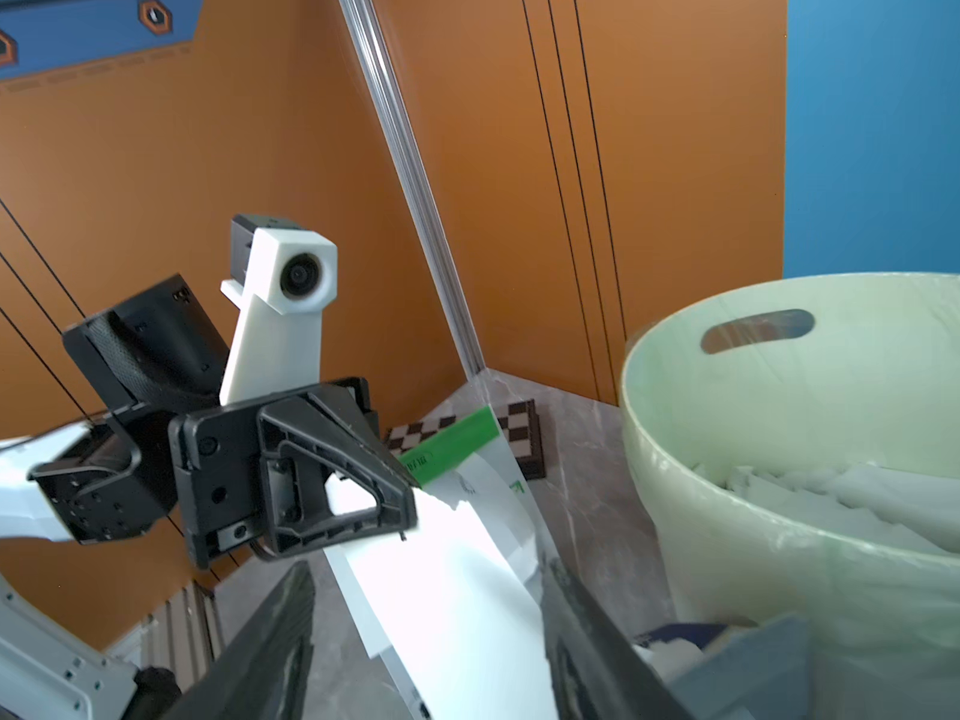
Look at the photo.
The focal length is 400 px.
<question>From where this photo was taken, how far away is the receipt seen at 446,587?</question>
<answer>It's about 0.144 m away.</answer>
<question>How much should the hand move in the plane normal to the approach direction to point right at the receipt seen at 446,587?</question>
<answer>The gripper should go 0.005 m to the right and 0.047 m down.</answer>
